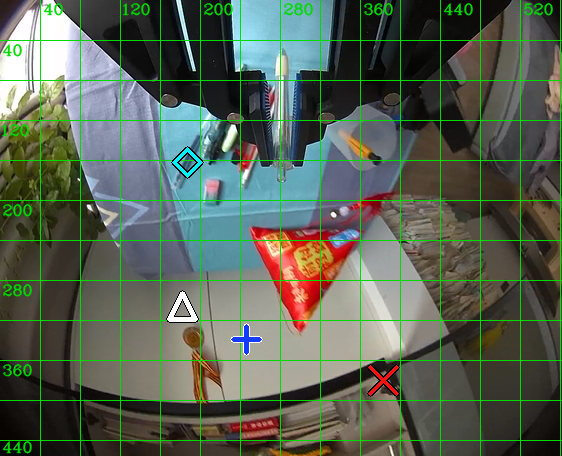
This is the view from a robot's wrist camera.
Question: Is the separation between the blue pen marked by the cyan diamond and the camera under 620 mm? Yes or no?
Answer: yes

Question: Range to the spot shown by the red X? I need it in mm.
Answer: 506 mm

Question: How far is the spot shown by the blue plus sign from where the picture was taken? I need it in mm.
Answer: 539 mm

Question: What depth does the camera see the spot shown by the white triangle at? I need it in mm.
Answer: 572 mm

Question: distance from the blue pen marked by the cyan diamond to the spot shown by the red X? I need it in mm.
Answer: 811 mm

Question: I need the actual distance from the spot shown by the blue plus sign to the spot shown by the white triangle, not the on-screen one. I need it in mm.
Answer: 219 mm

